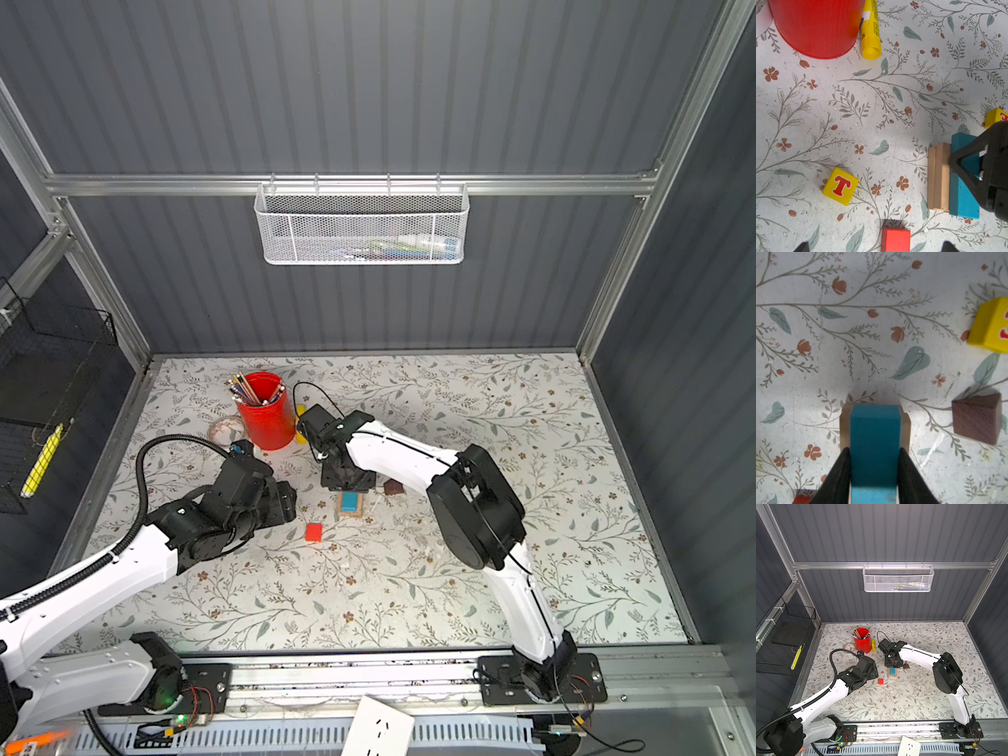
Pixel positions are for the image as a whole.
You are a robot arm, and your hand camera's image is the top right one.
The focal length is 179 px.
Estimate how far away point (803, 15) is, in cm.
17.3
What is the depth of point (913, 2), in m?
0.289
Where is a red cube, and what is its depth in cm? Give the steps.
Location: (895, 244)
Edges: (881, 244), (910, 245)
Apparent size = sqrt((910 - 881)^2 + (245 - 244)^2) = 29 px
Actual size ≈ 3.3 cm
Distance from the camera = focal length * actual size / apparent size = 179 * 3.3 / 29 = 20.4 cm
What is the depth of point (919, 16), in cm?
28.7
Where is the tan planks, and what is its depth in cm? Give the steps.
Location: (938, 175)
Edges: (928, 176), (950, 177)
Apparent size = sqrt((950 - 928)^2 + (177 - 176)^2) = 22 px
Actual size ≈ 2.8 cm
Distance from the camera = focal length * actual size / apparent size = 179 * 2.8 / 22 = 22.8 cm
